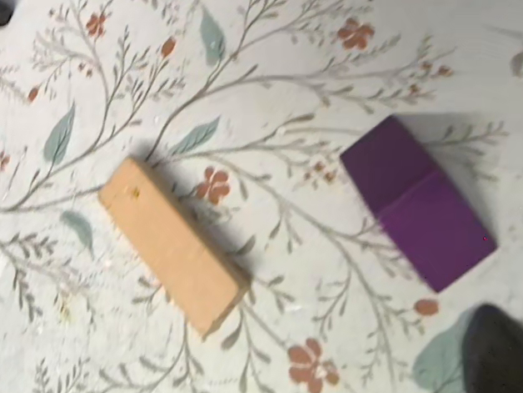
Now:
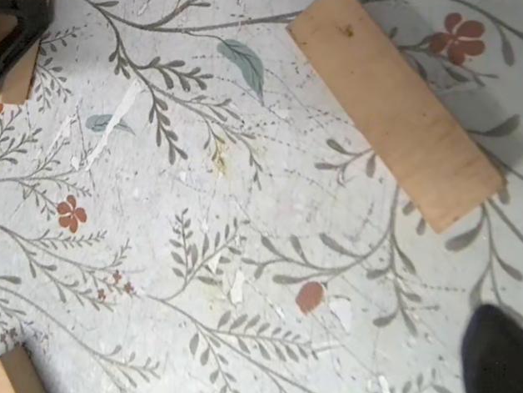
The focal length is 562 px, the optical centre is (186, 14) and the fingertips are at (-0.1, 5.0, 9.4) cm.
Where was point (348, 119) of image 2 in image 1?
[143, 260]
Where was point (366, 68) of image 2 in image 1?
[150, 218]
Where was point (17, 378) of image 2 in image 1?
out of view
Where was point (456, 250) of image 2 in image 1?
[228, 349]
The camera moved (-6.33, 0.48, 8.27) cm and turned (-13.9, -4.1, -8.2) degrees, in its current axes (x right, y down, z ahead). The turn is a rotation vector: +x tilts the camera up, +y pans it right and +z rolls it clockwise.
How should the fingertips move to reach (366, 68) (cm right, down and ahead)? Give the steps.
In image 1: (150, 218)
Lens distortion: small
Corrected for the turn = (150, 218) rotated by (13.9, 4.1, 8.2) degrees = (174, 70)
Shift in x = 174 - 366 = -192 px
Pixels from centre = 174 - 186 = -12 px
Depth = (focal length * move right - pixels from centre * move ahead) / shift = (562 * (-6.33) - (-12) * 8.27) / (-192) = (-3557.46 - (-99.24)) / (-192) = -3458.22 / (-192) = 18.0 cm
Right of the camera = (x - centre x) * depth / focal length = (366 - 186) * 18.0 / 562 = 5.8 cm
Down from the camera = (y - centre y) * depth / focal length = (68 - 14) * 18.0 / 562 = 1.7 cm
From the fingertips = (right, down, depth) - fingertips = (5.8, 1.7, 18.0) - (-0.1, 5.0, 9.4) = (5.9, -3.3, 8.6) cm
Is that point where the fingertips would close? no
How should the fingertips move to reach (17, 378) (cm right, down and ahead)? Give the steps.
In image 1: out of view, so can't triangulate
Estimated depth ≈ 22.6 cm
Right of the camera ≈ -6.8 cm
Down from the camera ≈ 13.7 cm
From the fingertips = (right, down, depth) - fingertips = (-6.8, 13.7, 22.6) - (-0.1, 5.0, 9.4) = (-6.7, 8.7, 13.2) cm
Is that point where the fingertips would close? no
